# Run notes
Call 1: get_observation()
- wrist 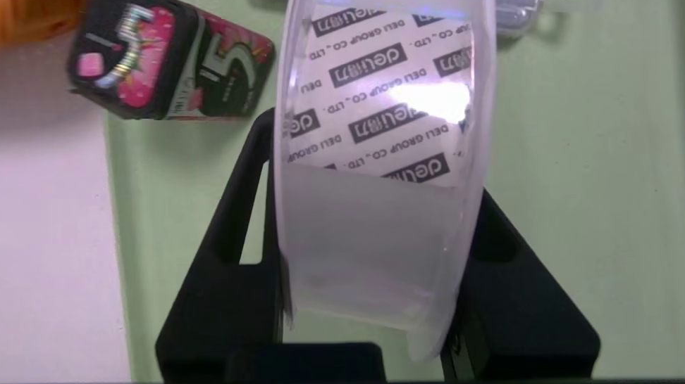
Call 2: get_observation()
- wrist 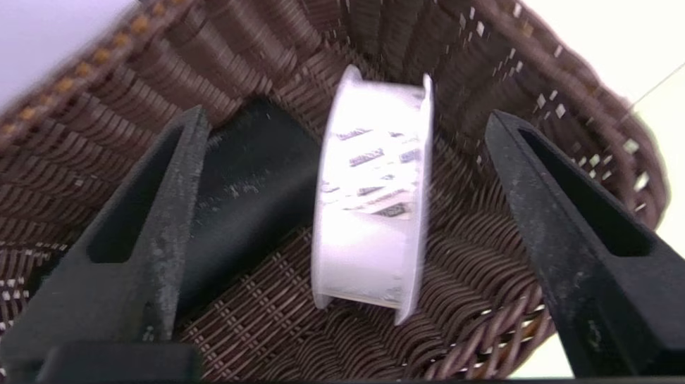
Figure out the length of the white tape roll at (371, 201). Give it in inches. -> ~3.4 inches
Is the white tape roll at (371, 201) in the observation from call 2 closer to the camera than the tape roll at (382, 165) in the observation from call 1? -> no
